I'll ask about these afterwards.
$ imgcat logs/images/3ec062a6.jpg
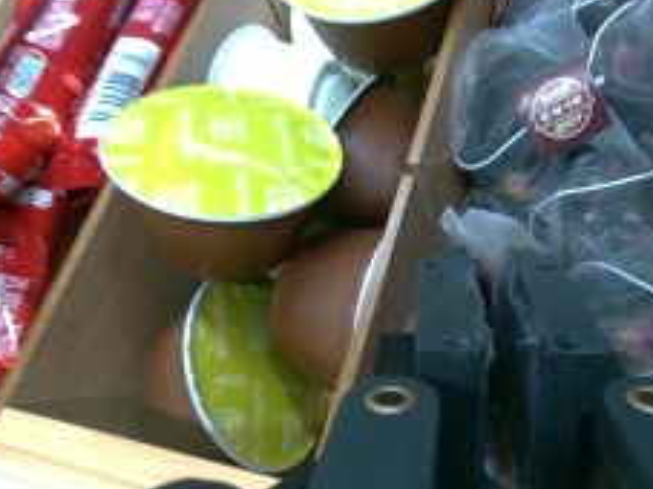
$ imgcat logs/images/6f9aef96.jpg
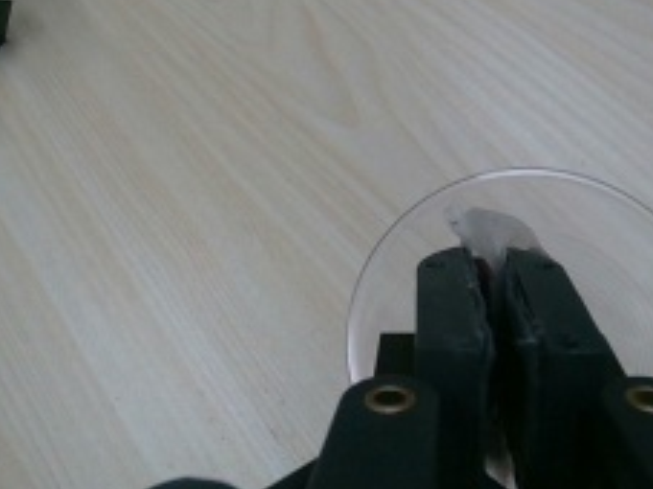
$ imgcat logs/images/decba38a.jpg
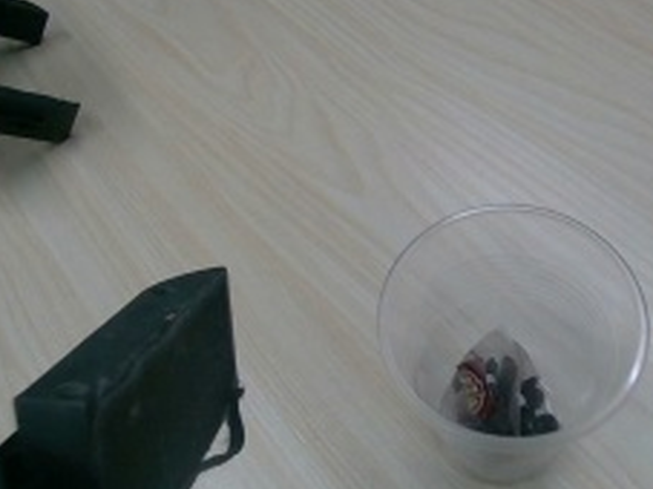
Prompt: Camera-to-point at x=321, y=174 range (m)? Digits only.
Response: 0.320

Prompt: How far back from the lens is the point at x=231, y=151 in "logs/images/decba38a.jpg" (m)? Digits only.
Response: 0.341

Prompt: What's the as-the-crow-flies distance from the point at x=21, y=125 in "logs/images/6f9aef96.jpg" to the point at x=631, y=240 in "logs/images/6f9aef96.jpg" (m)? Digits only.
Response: 0.251

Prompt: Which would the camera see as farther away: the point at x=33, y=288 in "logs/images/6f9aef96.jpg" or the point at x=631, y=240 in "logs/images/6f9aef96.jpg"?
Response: point at x=33, y=288 in "logs/images/6f9aef96.jpg"

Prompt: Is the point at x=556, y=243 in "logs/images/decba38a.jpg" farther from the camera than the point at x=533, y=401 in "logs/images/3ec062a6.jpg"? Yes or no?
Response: yes

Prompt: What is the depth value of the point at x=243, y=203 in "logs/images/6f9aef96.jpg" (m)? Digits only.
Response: 0.248

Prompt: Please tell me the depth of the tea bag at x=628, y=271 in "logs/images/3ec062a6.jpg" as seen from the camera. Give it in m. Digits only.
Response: 0.136

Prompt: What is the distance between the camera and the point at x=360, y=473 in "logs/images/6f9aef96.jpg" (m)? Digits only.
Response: 0.060

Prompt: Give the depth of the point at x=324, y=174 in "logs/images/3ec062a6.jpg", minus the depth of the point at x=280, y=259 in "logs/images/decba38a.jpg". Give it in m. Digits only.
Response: -0.150

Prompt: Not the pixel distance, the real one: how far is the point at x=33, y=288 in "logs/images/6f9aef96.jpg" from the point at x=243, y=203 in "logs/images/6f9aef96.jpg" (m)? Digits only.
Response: 0.084

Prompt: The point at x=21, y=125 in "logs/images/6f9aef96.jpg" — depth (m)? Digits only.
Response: 0.287

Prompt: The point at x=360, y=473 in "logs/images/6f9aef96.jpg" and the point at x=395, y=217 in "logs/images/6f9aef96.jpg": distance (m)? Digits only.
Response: 0.176

